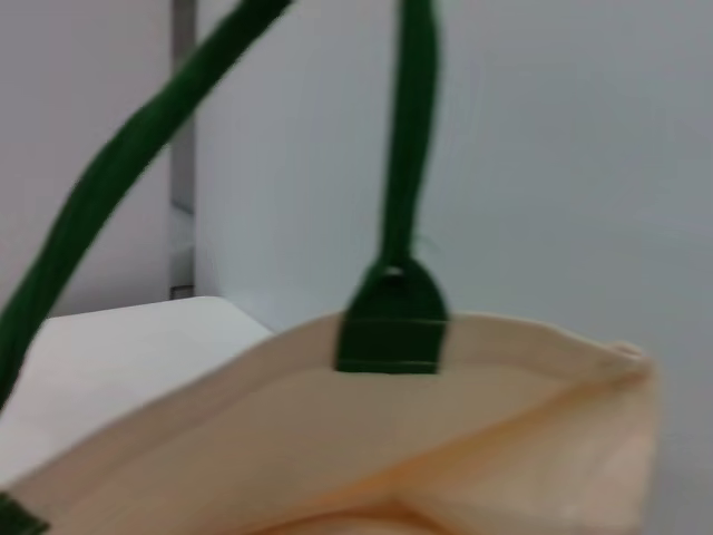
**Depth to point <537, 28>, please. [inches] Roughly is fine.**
Around 16 inches.

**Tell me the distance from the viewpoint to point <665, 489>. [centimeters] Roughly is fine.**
Close to 37 centimeters.

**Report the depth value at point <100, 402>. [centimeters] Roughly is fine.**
Looks like 57 centimeters.

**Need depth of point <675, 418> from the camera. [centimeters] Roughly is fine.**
That's 36 centimeters.

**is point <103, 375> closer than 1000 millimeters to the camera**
yes

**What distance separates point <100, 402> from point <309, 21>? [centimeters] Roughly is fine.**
Approximately 38 centimeters.

